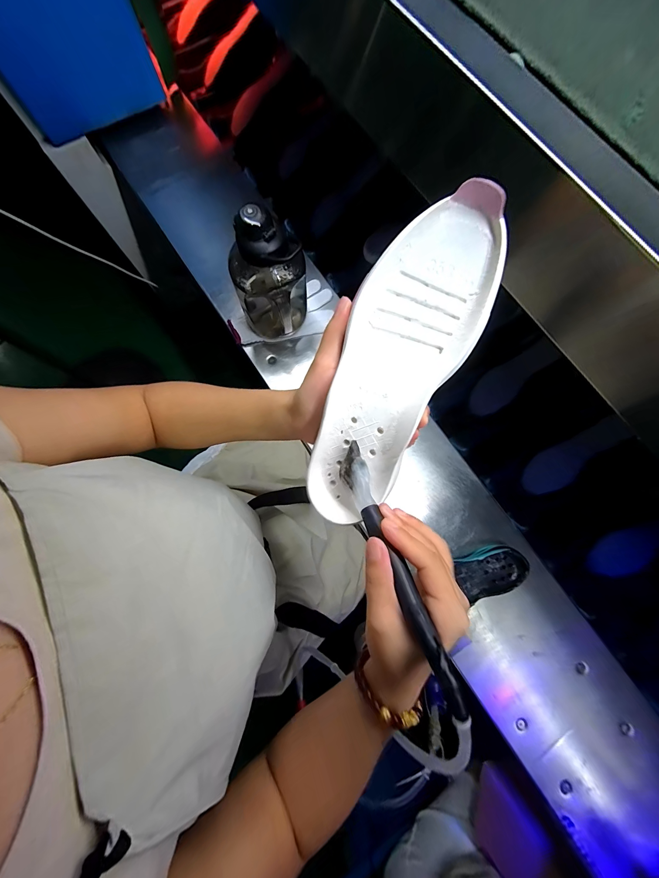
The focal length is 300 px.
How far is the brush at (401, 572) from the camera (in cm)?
20.9
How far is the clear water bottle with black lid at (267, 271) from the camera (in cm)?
52.9
